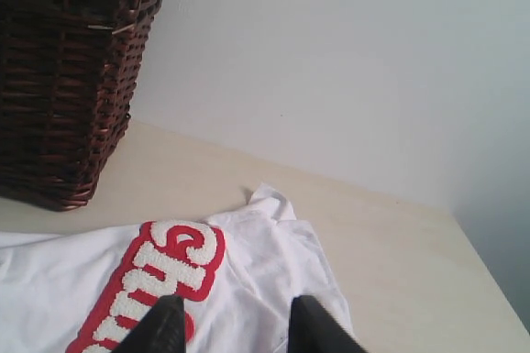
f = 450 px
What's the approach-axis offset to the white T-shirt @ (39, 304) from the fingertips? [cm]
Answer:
The gripper's remaining advance to be level with the white T-shirt @ (39, 304) is 21.3 centimeters.
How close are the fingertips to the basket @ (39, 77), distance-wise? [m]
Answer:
The basket @ (39, 77) is located 0.359 meters from the end effector's fingertips.
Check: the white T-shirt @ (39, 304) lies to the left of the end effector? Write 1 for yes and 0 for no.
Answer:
1
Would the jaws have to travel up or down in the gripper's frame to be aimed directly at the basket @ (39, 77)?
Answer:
In the gripper's frame, pointing straight at the basket @ (39, 77) requires the gripper to move up.
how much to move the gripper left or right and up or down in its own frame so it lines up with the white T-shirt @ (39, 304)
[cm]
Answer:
The alignment correction needed for the white T-shirt @ (39, 304) in the gripper's own frame is 15.5 centimeters left and 13.1 centimeters down.
